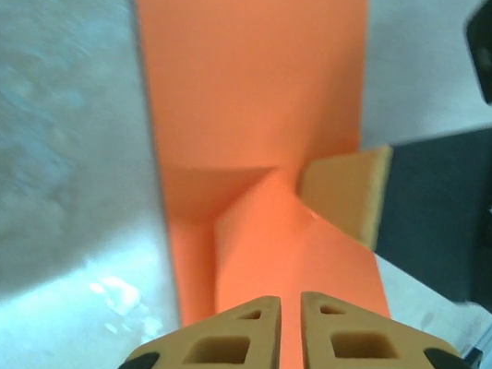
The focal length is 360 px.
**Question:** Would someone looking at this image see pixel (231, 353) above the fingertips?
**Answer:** No.

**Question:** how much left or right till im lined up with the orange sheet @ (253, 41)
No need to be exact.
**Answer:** 12 millimetres left, approximately.

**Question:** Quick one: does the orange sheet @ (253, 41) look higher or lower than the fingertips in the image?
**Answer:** The orange sheet @ (253, 41) is higher in the image.

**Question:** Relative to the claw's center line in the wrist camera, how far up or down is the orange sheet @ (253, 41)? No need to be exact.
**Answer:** Jog 60 millimetres up.

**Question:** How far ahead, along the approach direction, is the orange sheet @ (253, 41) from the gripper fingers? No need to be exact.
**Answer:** Roughly 54 millimetres ahead of the tips.

